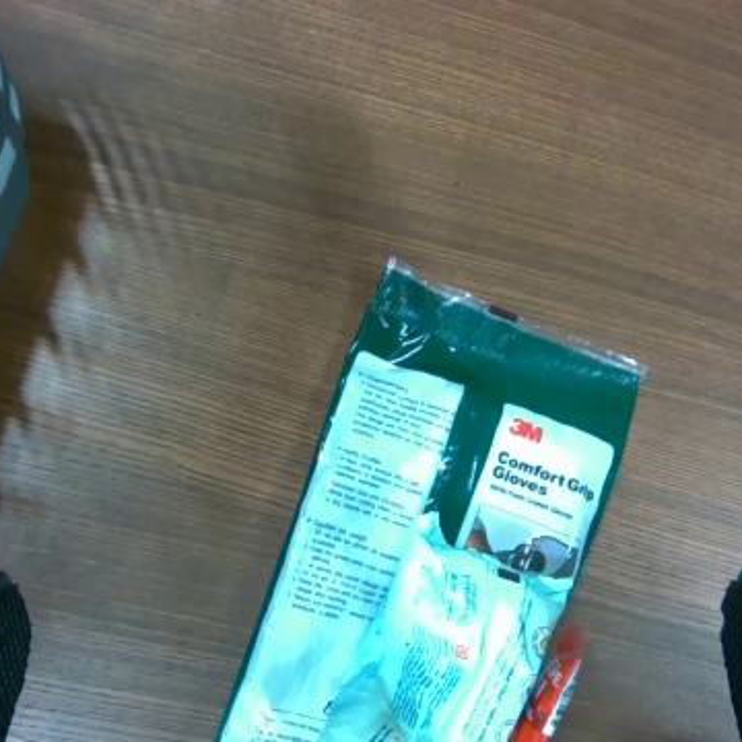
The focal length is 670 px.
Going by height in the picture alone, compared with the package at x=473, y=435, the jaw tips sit lower.
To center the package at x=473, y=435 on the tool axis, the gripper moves 43 millimetres to the right and 85 millimetres down.
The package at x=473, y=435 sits 209 millimetres from the gripper's fingertips.
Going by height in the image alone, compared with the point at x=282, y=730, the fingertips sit higher.
